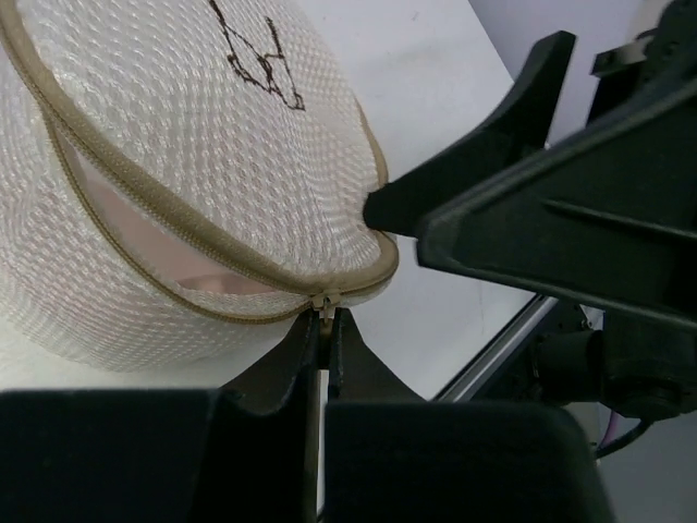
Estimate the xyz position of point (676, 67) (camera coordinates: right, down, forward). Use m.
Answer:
(0.087, -0.052, 0.111)

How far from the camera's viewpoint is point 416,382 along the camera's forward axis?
1.146ft

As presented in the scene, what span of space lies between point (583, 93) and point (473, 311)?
34.9 cm

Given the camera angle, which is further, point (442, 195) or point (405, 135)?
point (405, 135)

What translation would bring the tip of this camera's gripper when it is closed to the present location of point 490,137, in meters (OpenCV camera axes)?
(0.068, -0.073, 0.035)

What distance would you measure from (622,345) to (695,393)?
0.053 meters

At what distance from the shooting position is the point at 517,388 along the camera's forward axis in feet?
1.291

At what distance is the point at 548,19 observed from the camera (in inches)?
21.07

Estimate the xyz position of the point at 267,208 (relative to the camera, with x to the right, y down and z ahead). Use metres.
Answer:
(-0.025, -0.017, 0.133)

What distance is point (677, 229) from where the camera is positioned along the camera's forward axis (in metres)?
0.109

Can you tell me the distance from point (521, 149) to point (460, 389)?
23.6 centimetres

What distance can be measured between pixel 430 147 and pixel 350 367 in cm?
38.1

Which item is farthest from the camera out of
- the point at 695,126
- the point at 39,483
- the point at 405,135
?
the point at 405,135

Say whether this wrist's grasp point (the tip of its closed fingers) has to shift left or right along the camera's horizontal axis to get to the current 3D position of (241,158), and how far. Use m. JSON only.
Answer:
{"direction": "left", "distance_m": 0.027}

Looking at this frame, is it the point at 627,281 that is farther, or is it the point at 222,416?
the point at 627,281

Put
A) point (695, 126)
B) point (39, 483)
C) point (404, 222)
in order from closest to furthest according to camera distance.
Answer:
1. point (39, 483)
2. point (695, 126)
3. point (404, 222)

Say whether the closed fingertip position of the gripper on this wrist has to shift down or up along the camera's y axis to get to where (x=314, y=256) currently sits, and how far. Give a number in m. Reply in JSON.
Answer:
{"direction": "up", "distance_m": 0.020}

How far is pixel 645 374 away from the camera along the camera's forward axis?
303mm

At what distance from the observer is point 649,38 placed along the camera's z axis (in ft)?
0.510

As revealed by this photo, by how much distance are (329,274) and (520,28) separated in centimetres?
57.8

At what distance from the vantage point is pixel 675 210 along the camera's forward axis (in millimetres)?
110

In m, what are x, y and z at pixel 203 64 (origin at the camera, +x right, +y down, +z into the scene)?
(-0.045, -0.062, 0.131)

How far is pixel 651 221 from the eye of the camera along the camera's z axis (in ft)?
0.361

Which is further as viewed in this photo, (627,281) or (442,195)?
(442,195)

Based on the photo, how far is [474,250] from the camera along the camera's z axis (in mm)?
112

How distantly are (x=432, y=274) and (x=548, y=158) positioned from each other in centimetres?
28.4

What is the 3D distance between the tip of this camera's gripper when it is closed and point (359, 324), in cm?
18.9
